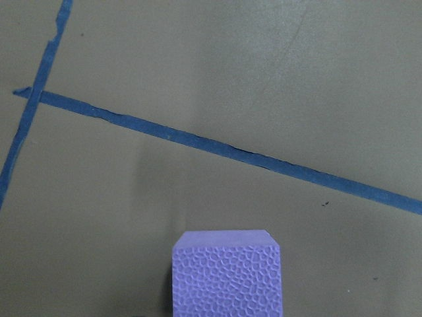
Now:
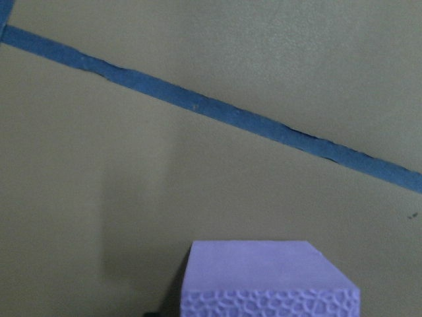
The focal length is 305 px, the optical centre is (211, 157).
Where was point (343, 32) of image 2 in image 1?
[266, 80]
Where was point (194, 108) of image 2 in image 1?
[168, 138]
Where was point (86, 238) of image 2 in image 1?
[98, 231]
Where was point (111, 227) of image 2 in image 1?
[115, 222]
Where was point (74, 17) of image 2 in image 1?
[87, 83]
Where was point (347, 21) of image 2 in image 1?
[269, 73]
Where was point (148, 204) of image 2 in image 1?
[139, 205]
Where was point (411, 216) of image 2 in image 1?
[324, 204]
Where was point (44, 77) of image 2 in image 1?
[68, 123]
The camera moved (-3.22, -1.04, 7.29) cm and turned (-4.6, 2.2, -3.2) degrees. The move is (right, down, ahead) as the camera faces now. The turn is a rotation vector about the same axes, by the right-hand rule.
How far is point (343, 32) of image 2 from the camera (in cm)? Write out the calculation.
Same point in image 1: (266, 80)
Lens distortion: small
With the camera's turn undone = (266, 80) rotated by (4.6, -2.2, 3.2) degrees = (260, 57)
Parallax in x = 260 - 343 = -83 px
Pixels from centre = 260 - 211 = 49 px
Depth = (focal length · move right - pixels from centre · move ahead) / parallax = (305 · (-3.22) - 49 · 7.29) / (-83) = (-982.1 - 357.21) / (-83) = -1339.31 / (-83) = 16.1 cm
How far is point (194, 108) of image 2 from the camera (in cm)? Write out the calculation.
Same point in image 1: (168, 138)
Lens distortion: small
With the camera's turn undone = (168, 138) rotated by (4.6, -2.2, 3.2) degrees = (157, 110)
Parallax in x = 157 - 194 = -37 px
Pixels from centre = 157 - 211 = -54 px
Depth = (focal length · move right - pixels from centre · move ahead) / parallax = (305 · (-3.22) - (-54) · 7.29) / (-37) = (-982.1 - (-393.66)) / (-37) = -588.44 / (-37) = 15.9 cm
